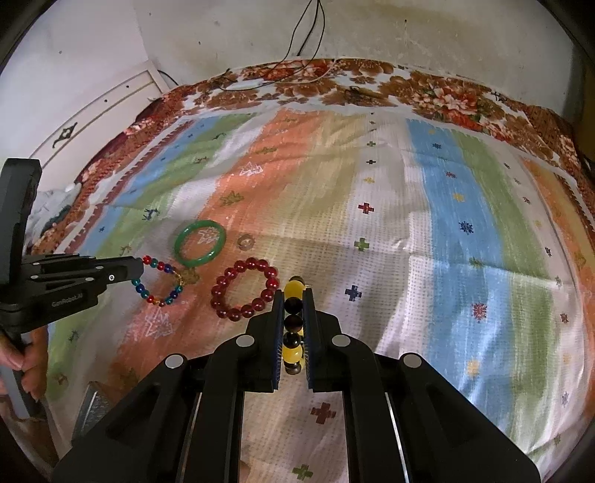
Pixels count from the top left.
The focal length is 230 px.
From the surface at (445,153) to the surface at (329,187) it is 0.262 meters.
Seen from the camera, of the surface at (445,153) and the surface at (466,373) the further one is the surface at (445,153).
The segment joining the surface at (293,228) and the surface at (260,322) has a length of 0.185 meters.
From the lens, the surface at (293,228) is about 0.269 meters away.
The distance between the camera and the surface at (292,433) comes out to 0.137 meters.
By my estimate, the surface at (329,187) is 0.309 meters from the camera.
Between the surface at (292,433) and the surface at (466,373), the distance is 0.164 meters.
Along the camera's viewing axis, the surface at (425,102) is 0.495 meters out.
